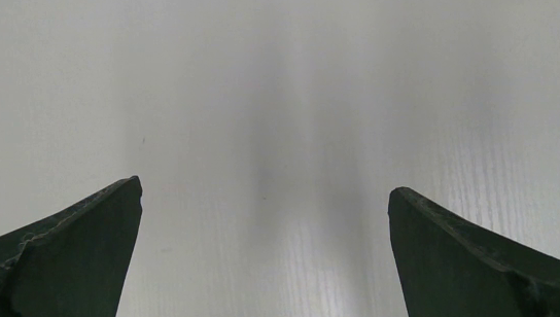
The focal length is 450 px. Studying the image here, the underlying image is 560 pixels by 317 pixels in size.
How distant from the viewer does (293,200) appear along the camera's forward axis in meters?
0.277

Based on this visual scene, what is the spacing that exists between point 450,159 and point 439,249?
16.7cm

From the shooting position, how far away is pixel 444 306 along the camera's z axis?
0.105 metres

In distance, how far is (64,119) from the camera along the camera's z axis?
1.025 ft

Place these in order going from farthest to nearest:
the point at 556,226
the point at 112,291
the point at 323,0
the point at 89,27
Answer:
the point at 89,27
the point at 323,0
the point at 556,226
the point at 112,291

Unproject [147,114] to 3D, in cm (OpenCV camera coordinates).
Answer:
(-9.0, -3.0, 30.0)

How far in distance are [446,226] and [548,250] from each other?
0.183 metres

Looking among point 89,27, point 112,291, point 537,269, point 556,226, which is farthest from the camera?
point 89,27

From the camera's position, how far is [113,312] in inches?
5.10

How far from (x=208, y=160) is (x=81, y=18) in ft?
0.471

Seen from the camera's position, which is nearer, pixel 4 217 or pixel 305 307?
pixel 305 307

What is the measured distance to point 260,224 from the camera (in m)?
0.281

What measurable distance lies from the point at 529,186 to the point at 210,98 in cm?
19.9

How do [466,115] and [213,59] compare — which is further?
[213,59]

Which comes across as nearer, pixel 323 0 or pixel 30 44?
pixel 323 0

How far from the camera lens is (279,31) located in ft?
0.938

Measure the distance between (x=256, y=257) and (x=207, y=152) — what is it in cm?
7.4

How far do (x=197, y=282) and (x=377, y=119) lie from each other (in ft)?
0.502

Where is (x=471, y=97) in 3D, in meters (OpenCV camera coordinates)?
(0.112, -0.036, 0.261)

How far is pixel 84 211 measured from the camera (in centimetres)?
11.2

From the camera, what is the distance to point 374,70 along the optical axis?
0.895 feet

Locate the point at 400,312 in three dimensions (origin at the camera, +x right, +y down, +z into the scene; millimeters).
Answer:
(70, 89, 262)

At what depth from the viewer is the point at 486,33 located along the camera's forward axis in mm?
262
